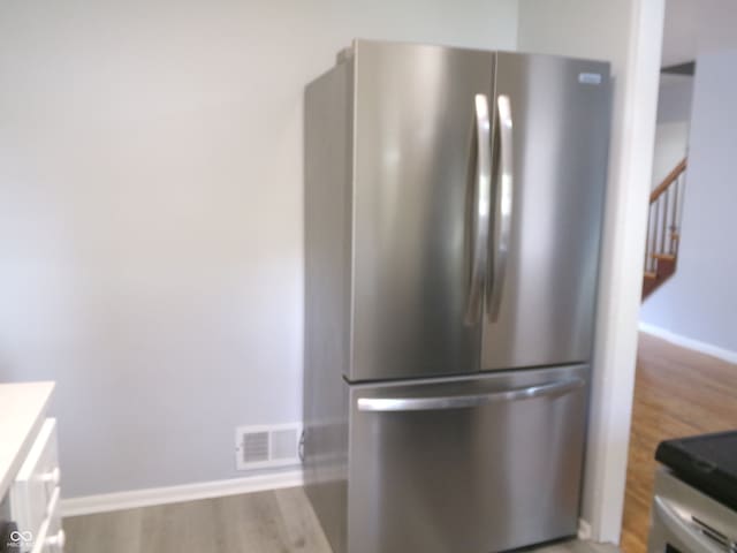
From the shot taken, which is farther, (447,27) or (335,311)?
(447,27)

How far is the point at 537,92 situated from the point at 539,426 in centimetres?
121

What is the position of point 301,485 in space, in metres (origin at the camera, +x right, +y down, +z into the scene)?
(-0.32, 0.98, 2.75)

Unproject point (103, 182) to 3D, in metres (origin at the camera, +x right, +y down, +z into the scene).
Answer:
(-1.06, -0.38, 2.34)

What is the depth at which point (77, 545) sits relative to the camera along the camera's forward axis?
2.25 meters

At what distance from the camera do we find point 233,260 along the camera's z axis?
2.54 meters

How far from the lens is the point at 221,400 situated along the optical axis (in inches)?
103

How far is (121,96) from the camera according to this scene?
232 cm

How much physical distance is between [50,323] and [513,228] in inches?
72.8

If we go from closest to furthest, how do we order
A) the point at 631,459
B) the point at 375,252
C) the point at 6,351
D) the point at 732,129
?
1. the point at 375,252
2. the point at 6,351
3. the point at 631,459
4. the point at 732,129

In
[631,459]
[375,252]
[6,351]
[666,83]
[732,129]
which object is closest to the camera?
[375,252]

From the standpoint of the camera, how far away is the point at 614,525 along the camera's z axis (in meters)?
2.32

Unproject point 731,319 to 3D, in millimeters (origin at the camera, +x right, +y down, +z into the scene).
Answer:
(3020, 359, 4859)

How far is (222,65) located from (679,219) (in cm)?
486

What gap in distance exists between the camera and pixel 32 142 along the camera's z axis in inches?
88.5

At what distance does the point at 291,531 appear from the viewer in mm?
2391

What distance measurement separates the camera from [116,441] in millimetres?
2496

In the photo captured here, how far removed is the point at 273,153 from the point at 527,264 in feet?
3.88

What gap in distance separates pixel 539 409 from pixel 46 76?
225cm

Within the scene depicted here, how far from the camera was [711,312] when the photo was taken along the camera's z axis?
5.08m

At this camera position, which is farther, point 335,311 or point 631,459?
point 631,459

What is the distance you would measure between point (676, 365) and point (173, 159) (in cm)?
427

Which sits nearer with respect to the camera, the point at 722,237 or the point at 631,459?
the point at 631,459
